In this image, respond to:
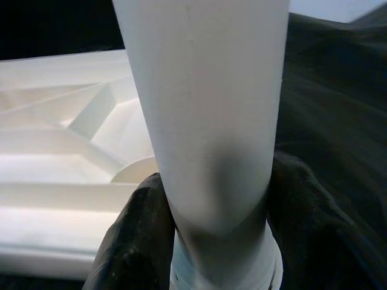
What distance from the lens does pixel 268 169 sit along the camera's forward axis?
6.8 centimetres

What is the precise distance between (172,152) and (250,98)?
0.074 ft

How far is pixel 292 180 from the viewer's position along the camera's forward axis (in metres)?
0.07

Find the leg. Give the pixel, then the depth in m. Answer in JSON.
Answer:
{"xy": [205, 109], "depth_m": 0.055}

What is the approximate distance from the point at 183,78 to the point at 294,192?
0.04 meters

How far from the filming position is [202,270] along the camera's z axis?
0.08 metres

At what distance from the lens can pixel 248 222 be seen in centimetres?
7.2

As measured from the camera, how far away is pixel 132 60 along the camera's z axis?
5.5 centimetres

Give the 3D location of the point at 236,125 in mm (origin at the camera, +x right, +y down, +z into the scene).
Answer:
(10, -4, 56)

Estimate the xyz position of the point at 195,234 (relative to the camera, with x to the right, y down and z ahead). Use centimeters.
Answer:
(0.1, 2.8, 7.3)

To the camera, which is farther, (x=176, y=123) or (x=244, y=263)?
(x=244, y=263)

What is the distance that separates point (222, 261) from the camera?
0.08m

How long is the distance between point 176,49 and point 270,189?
0.164 feet

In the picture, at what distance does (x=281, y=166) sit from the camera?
7.5 centimetres

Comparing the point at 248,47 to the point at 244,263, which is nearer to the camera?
the point at 248,47

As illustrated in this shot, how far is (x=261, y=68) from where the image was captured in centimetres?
5.4
